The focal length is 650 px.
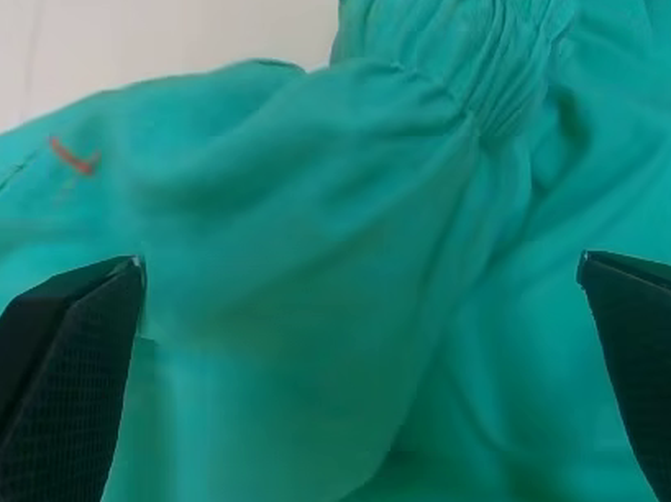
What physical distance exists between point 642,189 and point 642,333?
0.084 m

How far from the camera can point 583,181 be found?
16.2cm

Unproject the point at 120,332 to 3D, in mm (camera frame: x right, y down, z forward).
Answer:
(-31, 12, 94)

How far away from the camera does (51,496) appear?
0.225 ft

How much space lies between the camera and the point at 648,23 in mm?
182

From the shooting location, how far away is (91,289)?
0.082 metres

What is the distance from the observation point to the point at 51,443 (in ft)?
0.226

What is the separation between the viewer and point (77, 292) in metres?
0.080

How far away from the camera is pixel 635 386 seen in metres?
0.092

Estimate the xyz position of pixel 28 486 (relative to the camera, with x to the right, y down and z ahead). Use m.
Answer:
(-0.030, 0.023, 0.064)

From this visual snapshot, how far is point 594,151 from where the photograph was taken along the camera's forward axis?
0.163m

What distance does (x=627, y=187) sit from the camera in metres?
0.162

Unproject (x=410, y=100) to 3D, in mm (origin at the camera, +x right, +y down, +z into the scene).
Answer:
(13, -27, 116)
